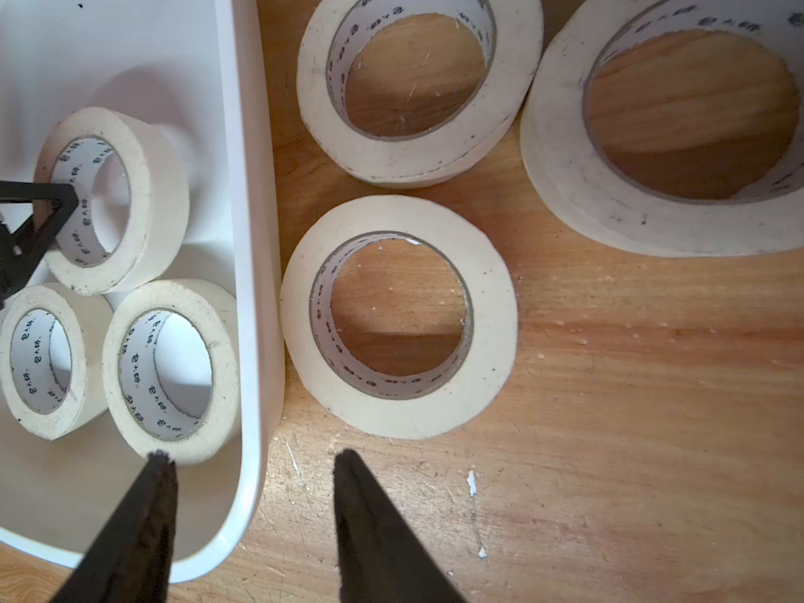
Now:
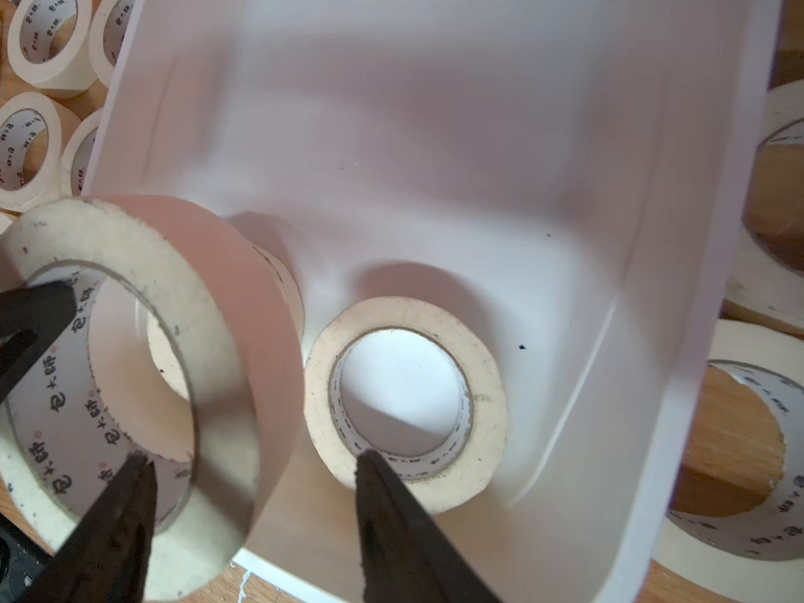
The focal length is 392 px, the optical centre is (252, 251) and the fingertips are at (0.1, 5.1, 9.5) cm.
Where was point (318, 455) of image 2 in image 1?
[127, 443]
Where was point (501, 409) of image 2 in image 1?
[228, 348]
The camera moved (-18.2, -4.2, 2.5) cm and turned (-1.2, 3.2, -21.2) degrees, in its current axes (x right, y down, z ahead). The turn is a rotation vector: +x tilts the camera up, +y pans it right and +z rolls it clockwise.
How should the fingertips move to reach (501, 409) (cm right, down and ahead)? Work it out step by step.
Match in image 1: (228, 348)
Lens distortion: small
With the camera's turn undone = (228, 348) rotated by (1.2, -3.2, 21.2) degrees = (174, 321)
Parallax in x = 174 - 501 = -327 px
Pixels from centre = 174 - 252 = -78 px
Depth = (focal length × move right - pixels from centre × move ahead) / parallax = (392 × (-18.2) - (-78) × 2.5) / (-327) = (-7134.4 - (-195)) / (-327) = -6939.4 / (-327) = 21.2 cm
Right of the camera ≈ 13.5 cm
Down from the camera ≈ 8.0 cm
Offset = (right, down, depth) - fingertips = (13.5, 8.0, 21.2) - (0.1, 5.1, 9.5) = (13.4, 2.9, 11.7) cm
Between the fingers? no
